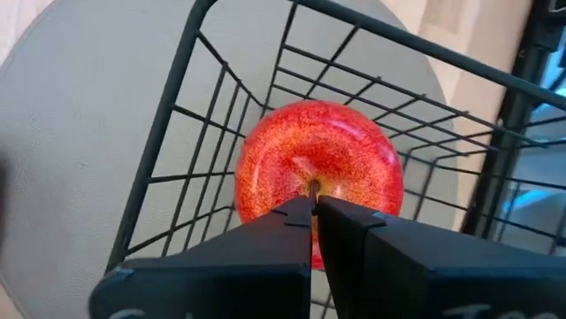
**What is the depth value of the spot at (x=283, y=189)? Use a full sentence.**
The spot at (x=283, y=189) sits 0.124 m from the camera.

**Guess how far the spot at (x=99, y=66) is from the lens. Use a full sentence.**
Looking through the camera, the spot at (x=99, y=66) is about 0.220 m away.

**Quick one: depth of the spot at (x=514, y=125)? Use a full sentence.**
The distance between the camera and the spot at (x=514, y=125) comes out to 0.255 m.

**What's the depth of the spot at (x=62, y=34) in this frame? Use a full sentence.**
The distance from the camera to the spot at (x=62, y=34) is 0.217 m.

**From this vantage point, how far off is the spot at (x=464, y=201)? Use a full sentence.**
Along the camera's viewing axis, the spot at (x=464, y=201) is 0.259 m out.

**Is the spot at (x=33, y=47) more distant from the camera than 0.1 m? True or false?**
True.

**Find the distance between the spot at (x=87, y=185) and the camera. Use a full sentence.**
The distance between the lens and the spot at (x=87, y=185) is 0.222 m.

